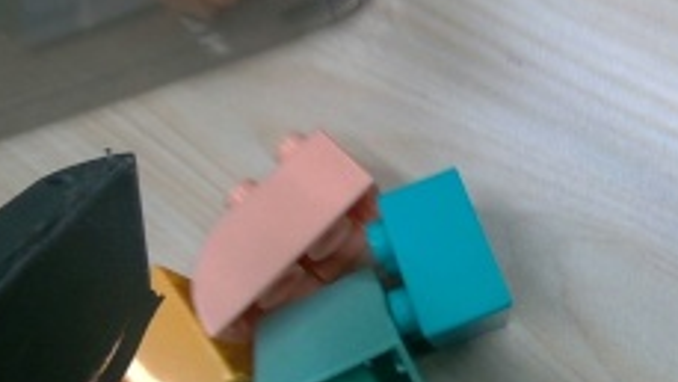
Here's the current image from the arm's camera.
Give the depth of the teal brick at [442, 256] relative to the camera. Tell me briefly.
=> Looks like 13.4 cm.
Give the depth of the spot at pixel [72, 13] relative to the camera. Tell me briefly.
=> Looks like 21.3 cm.
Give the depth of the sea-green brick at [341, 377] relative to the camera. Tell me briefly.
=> Looks like 13.9 cm.
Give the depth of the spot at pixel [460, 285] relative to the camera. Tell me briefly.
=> Looks like 13.2 cm.
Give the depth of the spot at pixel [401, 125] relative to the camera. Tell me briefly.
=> Looks like 17.9 cm.
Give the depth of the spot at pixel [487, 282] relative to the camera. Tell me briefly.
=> Looks like 13.1 cm.
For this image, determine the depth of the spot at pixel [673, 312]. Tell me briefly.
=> Roughly 15.0 cm from the viewpoint.
